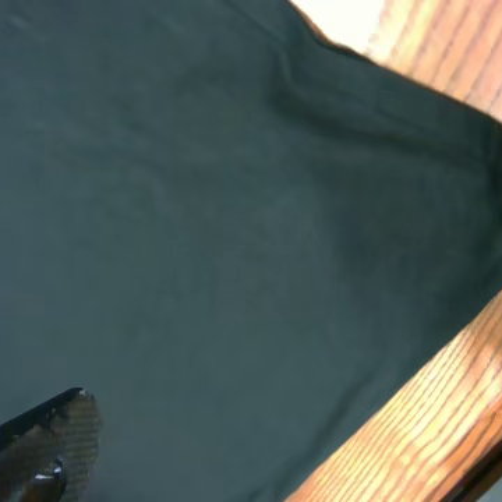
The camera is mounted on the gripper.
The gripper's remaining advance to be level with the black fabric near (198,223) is 17.2 cm.
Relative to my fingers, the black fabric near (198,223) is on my left.
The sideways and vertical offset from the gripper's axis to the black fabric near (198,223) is 6.5 cm to the left and 2.4 cm down.
